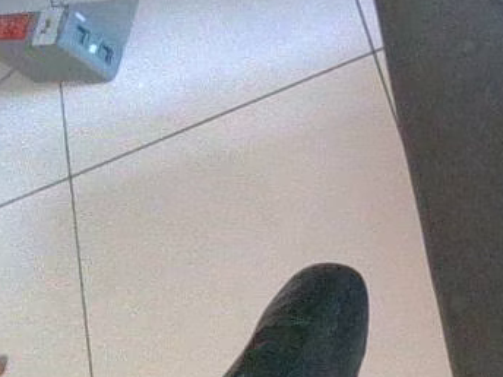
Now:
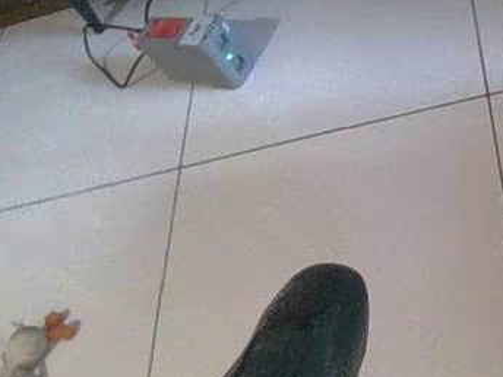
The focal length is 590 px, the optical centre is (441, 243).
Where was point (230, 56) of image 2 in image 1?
[93, 48]
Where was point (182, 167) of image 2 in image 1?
[72, 176]
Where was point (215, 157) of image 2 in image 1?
[105, 159]
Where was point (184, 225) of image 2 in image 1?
[90, 237]
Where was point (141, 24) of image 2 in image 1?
out of view
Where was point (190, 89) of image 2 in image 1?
[59, 89]
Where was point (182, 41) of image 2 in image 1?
[34, 41]
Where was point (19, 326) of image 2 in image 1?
out of view
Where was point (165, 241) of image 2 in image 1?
[74, 257]
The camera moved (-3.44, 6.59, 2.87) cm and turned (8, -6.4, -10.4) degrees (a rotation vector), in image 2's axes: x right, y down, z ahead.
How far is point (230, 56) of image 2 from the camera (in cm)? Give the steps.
In image 1: (93, 48)
Lens distortion: small
With the camera's turn undone = (93, 48) rotated by (-8, 6.4, 10.4) degrees = (217, 95)
Shift in y = 95 - 56 = 39 px
Pixels from centre = 95 - 243 = -148 px
Depth = (focal length × move down - pixels from centre × move ahead) / shift = (590 × 6.59 - (-148) × 2.87) / 39 = (3888.1 - (-424.76)) / 39 = 4312.86 / 39 = 110.6 cm
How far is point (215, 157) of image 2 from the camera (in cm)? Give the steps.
In image 1: (105, 159)
Lens distortion: small
With the camera's turn undone = (105, 159) rotated by (-8, 6.4, 10.4) degrees = (203, 194)
Shift in y = 194 - 157 = 37 px
Pixels from centre = 194 - 243 = -49 px
Depth = (focal length × move down - pixels from centre × move ahead) / shift = (590 × 6.59 - (-49) × 2.87) / 37 = (3888.1 - (-140.63)) / 37 = 4028.73 / 37 = 108.9 cm
